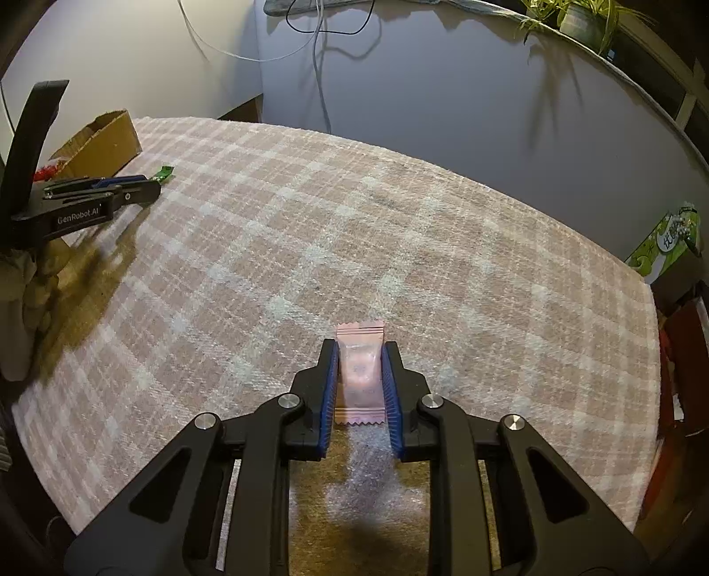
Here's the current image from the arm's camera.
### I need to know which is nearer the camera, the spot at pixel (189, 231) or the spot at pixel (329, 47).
The spot at pixel (189, 231).

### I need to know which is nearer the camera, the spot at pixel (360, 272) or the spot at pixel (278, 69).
The spot at pixel (360, 272).

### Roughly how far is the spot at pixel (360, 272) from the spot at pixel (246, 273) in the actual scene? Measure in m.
0.067 metres.

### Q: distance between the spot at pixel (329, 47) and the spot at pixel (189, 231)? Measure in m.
0.585 metres.

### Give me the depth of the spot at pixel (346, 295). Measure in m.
0.145 metres.

